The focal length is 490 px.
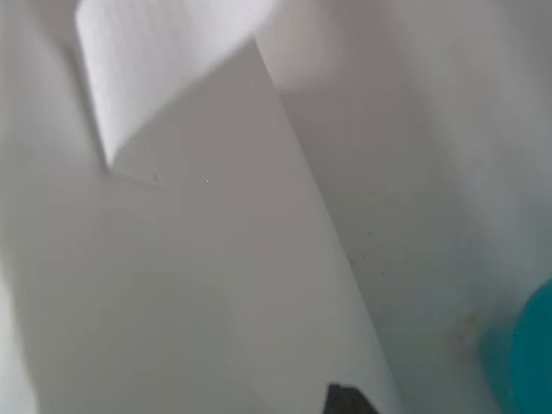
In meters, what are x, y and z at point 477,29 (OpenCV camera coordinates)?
(0.125, -0.107, 0.327)

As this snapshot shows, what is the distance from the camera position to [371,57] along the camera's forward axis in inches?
12.41

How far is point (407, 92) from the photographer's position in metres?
0.316

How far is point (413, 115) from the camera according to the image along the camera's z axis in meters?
0.315

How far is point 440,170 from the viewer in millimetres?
314

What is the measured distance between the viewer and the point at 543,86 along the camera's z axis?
0.329 metres

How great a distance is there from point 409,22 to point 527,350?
0.647 feet

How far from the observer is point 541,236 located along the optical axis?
0.318m

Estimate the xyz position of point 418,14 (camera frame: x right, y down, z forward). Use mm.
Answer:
(89, -117, 323)

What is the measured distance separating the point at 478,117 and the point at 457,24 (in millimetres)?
57

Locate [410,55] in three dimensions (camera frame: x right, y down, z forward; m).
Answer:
(0.083, -0.090, 0.319)

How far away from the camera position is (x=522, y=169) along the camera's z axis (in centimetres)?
32.1

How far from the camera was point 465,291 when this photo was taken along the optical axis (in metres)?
0.308

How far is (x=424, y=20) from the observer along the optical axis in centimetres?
32.3
